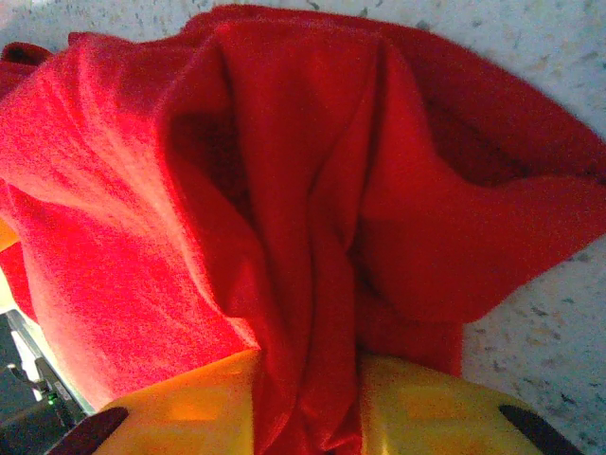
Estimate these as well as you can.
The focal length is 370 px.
Prompt: Guess how far point column 288, row 168 is from the lens.
(a) 111 millimetres
(b) 62 millimetres
Response: (b)

Prompt: Please tell me the depth of point column 304, row 158 as seen from the camera.
(a) 43 millimetres
(b) 91 millimetres
(c) 62 millimetres
(d) 29 millimetres
Response: (c)

Prompt: Say the depth of point column 292, row 243.
(a) 65 millimetres
(b) 124 millimetres
Response: (a)

Prompt: 100 millimetres — is point column 90, row 106 closer than that to the camera?
(a) Yes
(b) No
Response: (a)

Prompt: How much distance separates the camera from point column 479, row 97?
(a) 241 millimetres
(b) 61 millimetres
(c) 121 millimetres
Response: (b)

